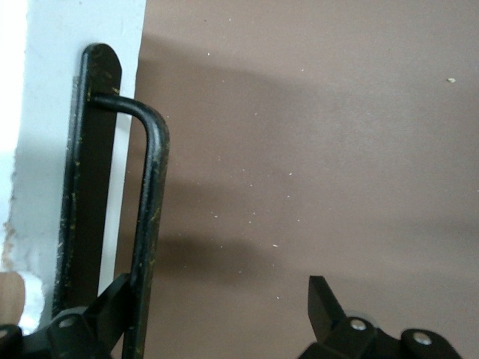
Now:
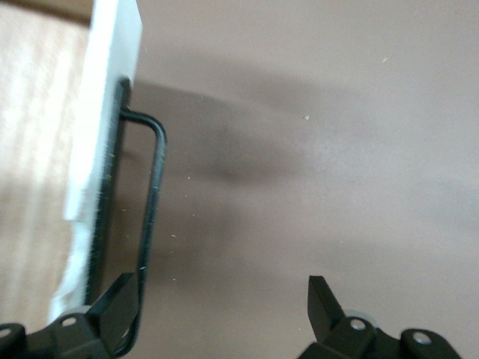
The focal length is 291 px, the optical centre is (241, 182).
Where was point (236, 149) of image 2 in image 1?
[351, 132]
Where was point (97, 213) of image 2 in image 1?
moved
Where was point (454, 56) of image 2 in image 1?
out of view
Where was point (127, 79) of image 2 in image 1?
moved
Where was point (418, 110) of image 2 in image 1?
out of view
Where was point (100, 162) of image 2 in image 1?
moved
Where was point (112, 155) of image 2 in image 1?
moved
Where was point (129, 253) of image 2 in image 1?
[225, 267]
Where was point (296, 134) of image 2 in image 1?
[435, 104]
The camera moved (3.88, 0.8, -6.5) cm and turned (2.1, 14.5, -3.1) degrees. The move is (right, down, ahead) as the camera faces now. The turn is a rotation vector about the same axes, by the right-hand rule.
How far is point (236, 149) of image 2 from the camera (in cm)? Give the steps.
Match in image 1: (351, 132)
Lens distortion: small
Without the rotation = (351, 132) rotated by (-2.1, -14.5, 3.1) degrees = (274, 149)
Parallax in x = 274 - 236 = 38 px
Pixels from centre = 274 - 241 = 33 px
Depth = (focal length · move right - pixels from centre · move ahead) / parallax = (291 · 3.88 - 33 · (-6.5)) / 38 = (1129.08 - (-214.5)) / 38 = 1343.58 / 38 = 35.4 cm
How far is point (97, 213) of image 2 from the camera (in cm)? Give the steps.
Match in image 1: it moved, so can't triangulate
Estimated depth ≈ 16.5 cm
